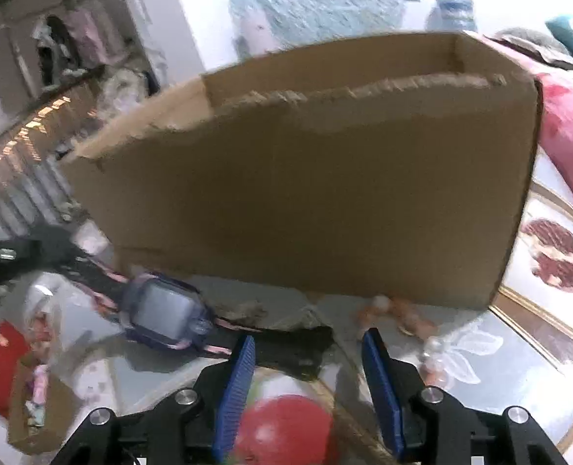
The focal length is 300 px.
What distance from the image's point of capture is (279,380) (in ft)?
0.449

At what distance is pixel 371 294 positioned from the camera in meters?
0.158

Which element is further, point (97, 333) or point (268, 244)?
point (97, 333)

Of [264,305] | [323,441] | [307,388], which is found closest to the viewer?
[323,441]

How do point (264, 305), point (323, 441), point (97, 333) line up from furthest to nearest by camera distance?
point (97, 333) > point (264, 305) > point (323, 441)

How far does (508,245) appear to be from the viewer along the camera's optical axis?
104mm

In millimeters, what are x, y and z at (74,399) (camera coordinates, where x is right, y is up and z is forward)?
(-168, -121, 162)

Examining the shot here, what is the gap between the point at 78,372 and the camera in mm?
182

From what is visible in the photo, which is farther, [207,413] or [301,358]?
[301,358]

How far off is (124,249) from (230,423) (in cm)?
21.1

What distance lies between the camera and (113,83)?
169.0 centimetres

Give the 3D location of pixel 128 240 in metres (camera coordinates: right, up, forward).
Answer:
(-0.128, -0.003, 0.220)

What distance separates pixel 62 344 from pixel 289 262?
0.775 ft

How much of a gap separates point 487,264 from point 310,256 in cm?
8.9

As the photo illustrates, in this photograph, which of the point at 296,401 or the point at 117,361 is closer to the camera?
the point at 296,401

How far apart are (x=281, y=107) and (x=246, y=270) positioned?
11.3 cm

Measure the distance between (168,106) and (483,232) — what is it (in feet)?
0.949

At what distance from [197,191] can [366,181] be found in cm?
9.6

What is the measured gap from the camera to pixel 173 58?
162.9cm

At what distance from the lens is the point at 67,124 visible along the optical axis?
6.382 feet

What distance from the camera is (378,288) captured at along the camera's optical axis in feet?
0.502

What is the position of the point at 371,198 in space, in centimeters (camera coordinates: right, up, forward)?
(3.4, 1.4, 11.5)

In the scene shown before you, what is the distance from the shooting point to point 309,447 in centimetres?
10.8
